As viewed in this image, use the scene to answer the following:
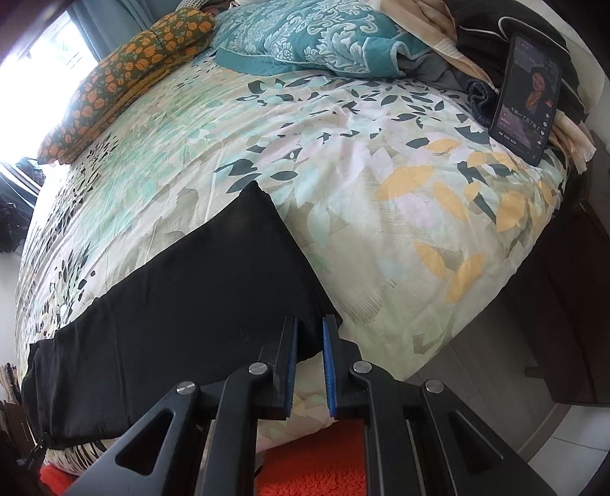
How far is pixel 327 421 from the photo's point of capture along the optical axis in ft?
0.485

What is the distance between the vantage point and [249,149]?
24.0 cm

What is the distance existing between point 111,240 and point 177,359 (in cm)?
25.4

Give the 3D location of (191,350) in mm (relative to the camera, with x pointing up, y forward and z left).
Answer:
(-64, 146, 84)

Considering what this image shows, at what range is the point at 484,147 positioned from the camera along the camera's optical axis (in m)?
0.161

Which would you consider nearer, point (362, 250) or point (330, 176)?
point (362, 250)

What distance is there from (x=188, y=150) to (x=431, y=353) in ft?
1.237

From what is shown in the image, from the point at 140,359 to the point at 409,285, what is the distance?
0.747ft

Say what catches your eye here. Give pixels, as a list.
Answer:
- orange-patterned pillow (114, 84)
- teal pillow (313, 34)
- phone (528, 95)

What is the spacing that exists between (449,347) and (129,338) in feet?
2.242

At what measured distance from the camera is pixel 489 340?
50.4 centimetres

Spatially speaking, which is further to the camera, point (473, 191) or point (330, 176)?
point (330, 176)

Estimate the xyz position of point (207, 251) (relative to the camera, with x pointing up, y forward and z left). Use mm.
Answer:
(8, 168, 78)

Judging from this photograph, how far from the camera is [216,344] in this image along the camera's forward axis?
14.1 cm

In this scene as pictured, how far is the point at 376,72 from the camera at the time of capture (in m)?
0.229

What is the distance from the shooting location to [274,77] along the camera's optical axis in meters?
0.312

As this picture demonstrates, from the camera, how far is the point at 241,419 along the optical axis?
5.0 cm

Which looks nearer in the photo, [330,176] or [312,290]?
[312,290]
